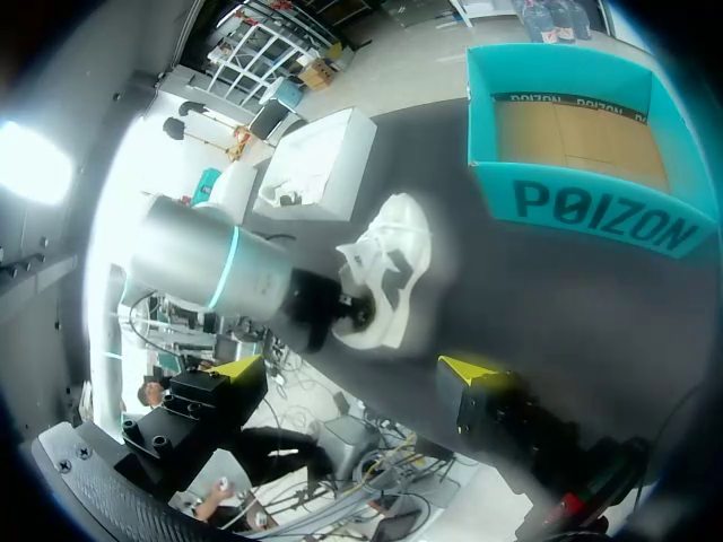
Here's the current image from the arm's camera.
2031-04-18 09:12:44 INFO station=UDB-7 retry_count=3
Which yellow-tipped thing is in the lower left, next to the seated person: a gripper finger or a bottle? Gripper
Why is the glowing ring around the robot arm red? It isn't red; it's light blue
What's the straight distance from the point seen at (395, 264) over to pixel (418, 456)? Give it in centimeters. 104.8
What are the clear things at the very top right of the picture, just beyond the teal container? Large plastic bottles
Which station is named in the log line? The log line names station UDB-7.
